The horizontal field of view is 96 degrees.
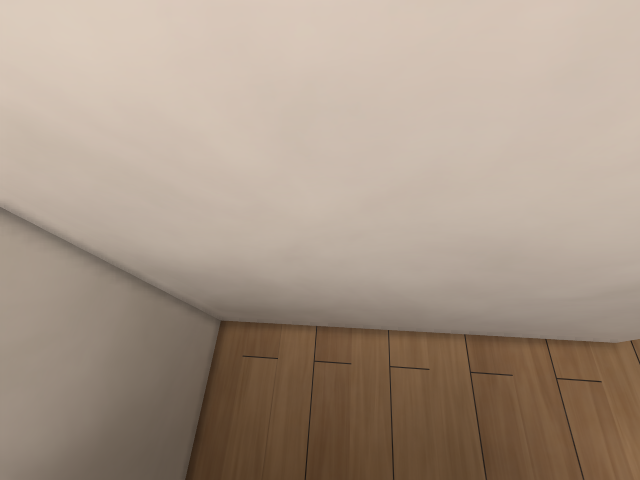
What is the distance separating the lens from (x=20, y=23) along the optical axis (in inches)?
7.86

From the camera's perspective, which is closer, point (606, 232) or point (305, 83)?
point (305, 83)

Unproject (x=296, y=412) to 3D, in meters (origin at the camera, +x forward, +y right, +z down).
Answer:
(1.013, -0.083, 0.609)

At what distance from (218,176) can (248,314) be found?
79.4 cm

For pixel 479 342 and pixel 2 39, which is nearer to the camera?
pixel 2 39

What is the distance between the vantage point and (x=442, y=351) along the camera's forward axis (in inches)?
41.59

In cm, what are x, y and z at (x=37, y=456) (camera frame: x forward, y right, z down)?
(50.2, -49.4, 37.9)

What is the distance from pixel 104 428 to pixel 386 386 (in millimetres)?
819

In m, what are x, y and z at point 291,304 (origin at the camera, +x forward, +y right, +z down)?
(0.859, -0.085, 0.193)

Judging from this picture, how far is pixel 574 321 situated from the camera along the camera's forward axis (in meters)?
0.80

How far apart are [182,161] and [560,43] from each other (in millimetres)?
337

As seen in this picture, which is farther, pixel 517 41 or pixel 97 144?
pixel 97 144

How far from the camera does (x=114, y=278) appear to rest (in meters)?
0.66

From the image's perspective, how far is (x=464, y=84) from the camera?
0.21m

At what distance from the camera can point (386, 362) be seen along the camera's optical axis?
105.8 cm

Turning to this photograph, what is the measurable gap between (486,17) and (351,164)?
15.4 centimetres

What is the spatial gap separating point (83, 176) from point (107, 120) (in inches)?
5.05

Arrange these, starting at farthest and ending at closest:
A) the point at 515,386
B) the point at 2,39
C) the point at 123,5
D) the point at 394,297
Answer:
1. the point at 515,386
2. the point at 394,297
3. the point at 2,39
4. the point at 123,5

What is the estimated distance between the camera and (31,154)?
12.79 inches

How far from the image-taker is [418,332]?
1.09 meters

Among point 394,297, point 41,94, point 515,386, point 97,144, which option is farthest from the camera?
point 515,386

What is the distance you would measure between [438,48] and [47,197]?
1.697 feet

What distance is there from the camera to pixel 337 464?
3.066 ft
